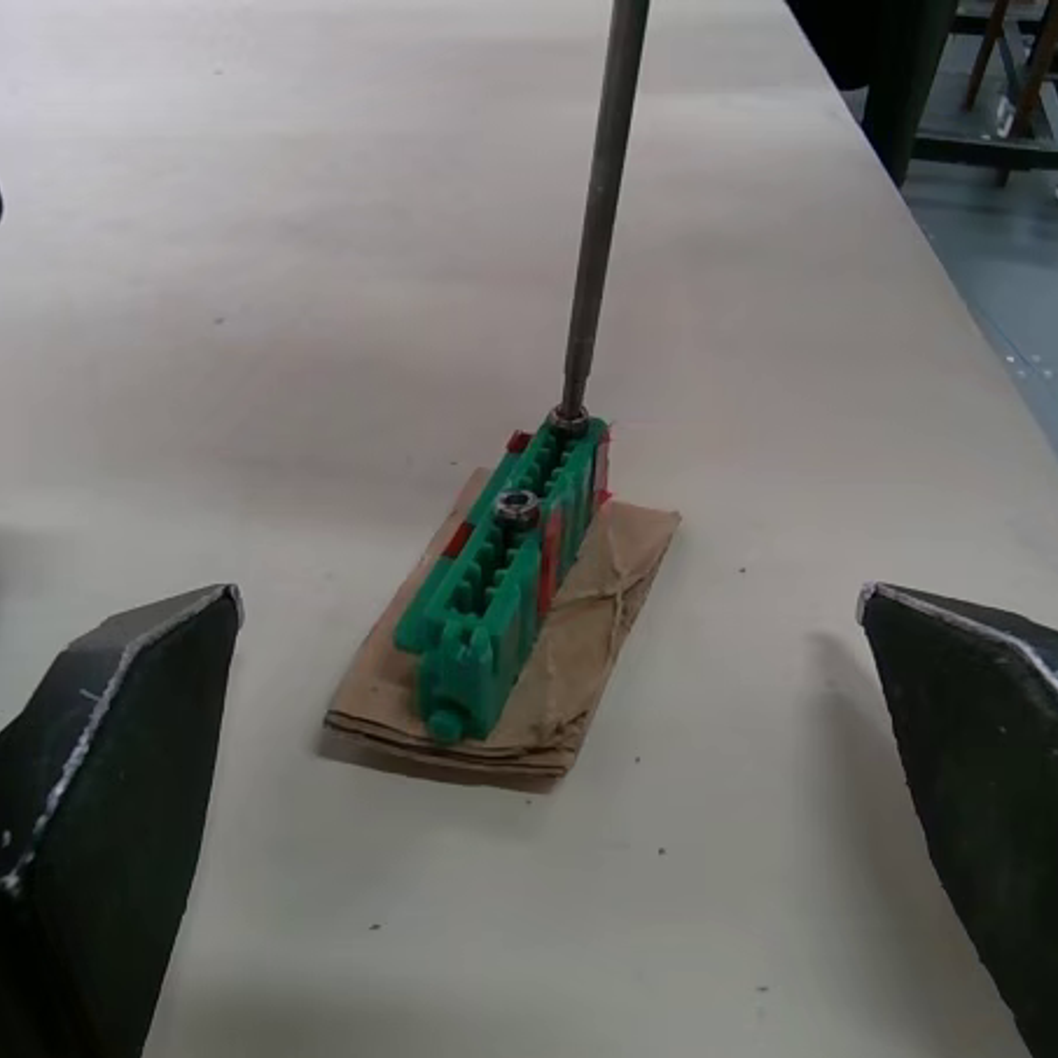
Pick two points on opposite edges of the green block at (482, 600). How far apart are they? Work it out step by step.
Actual span ~ 3.9 cm
Opposite edges: (423, 719), (566, 435)
Span in the image = sqrt((566 - 423)**2 + (719 - 435)**2) = 318 px
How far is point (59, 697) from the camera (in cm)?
6.8
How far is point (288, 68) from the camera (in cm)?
26.4
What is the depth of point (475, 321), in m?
0.16
